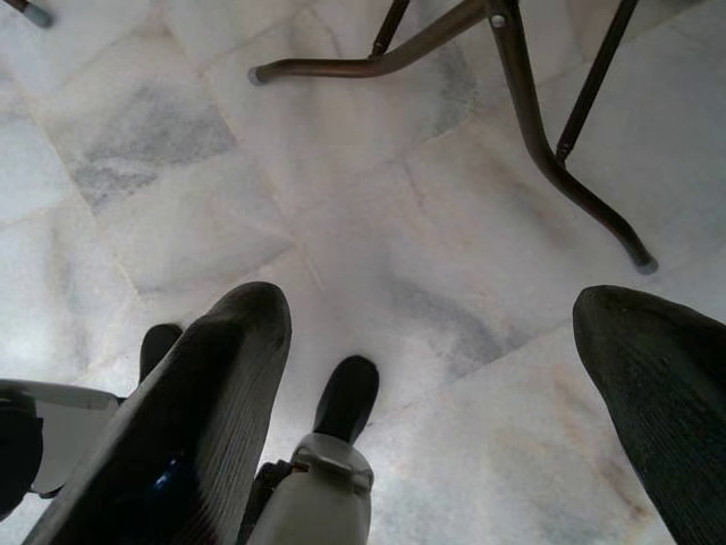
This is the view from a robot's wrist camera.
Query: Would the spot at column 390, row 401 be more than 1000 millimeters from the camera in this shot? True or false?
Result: False.
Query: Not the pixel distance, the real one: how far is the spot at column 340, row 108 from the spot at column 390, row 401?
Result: Roughly 443 millimeters.
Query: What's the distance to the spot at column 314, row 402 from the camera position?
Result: Roughly 659 millimeters.
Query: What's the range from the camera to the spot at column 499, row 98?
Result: Roughly 687 millimeters.
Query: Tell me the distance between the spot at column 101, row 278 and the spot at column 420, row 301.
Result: Roughly 480 millimeters.
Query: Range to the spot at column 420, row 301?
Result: Roughly 666 millimeters.
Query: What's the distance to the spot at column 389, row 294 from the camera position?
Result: Roughly 668 millimeters.
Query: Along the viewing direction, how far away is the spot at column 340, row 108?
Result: Roughly 697 millimeters.
